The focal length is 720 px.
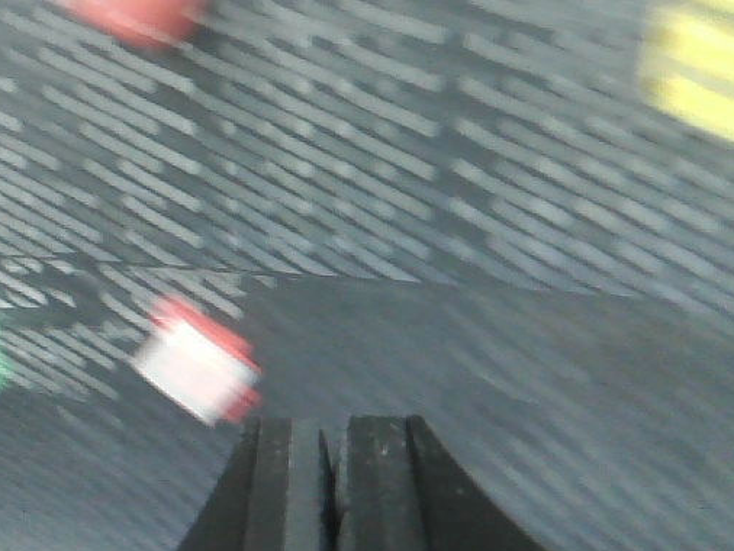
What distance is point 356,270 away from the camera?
30.9 cm

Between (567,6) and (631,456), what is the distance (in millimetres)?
187

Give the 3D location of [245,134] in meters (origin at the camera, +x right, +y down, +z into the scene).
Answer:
(-0.050, -0.059, 0.297)

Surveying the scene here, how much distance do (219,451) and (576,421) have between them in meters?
0.168

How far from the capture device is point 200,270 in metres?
0.321

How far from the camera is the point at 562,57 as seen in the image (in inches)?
10.60

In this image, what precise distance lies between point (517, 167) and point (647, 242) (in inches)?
2.29

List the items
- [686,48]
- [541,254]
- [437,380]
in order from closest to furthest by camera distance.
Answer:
[686,48] < [541,254] < [437,380]

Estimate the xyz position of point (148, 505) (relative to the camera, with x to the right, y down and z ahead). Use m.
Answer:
(-0.114, 0.120, 0.370)

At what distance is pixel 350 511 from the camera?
0.279ft

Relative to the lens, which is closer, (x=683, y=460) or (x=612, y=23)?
(x=612, y=23)

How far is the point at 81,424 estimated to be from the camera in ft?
1.181

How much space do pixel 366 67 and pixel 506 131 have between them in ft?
0.196

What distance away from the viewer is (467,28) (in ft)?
0.888

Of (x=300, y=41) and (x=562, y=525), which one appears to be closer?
(x=300, y=41)

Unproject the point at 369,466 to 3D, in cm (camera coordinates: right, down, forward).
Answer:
(0.0, 2.5, 9.4)

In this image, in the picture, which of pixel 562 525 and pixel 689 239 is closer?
pixel 689 239

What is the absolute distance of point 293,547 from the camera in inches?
3.13

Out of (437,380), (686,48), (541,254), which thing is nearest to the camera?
(686,48)

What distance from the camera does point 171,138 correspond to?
30.3 centimetres

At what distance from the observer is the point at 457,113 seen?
281 mm

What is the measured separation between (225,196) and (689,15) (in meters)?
0.189

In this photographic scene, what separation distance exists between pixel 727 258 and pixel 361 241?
0.141 metres
